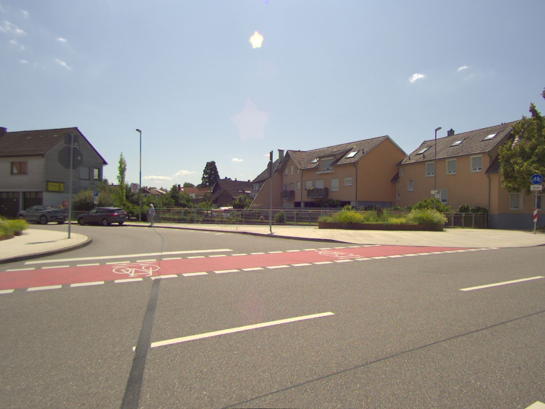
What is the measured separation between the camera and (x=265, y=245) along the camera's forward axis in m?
11.9

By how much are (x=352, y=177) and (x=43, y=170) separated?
110 ft

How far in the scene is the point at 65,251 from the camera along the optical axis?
10001 millimetres

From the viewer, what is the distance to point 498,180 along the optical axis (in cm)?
2852

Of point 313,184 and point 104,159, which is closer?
point 104,159

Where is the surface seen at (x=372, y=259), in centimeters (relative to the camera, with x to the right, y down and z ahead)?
(271, 143, 913)

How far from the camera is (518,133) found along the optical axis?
84.9ft

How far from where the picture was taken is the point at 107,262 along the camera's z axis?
782 centimetres

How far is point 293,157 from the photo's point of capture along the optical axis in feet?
165

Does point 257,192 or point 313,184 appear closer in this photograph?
point 313,184

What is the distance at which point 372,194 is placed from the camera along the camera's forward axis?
41.0 m

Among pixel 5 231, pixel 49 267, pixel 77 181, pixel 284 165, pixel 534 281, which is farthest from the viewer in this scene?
pixel 284 165

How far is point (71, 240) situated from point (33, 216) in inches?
856

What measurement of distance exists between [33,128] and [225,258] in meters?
40.4

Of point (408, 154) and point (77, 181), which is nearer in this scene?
point (77, 181)

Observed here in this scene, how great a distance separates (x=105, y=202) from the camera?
35.0 metres

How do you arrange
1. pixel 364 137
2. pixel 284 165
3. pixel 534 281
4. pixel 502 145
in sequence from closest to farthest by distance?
pixel 534 281 < pixel 502 145 < pixel 364 137 < pixel 284 165

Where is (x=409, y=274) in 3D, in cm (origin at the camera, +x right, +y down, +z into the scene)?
(299, 148, 740)

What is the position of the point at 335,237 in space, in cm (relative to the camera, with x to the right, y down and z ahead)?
(263, 133, 1402)

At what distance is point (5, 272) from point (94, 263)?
5.57 ft

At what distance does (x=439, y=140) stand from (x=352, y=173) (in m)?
10.4

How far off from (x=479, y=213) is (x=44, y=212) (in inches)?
1480

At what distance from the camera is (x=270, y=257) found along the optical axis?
917cm
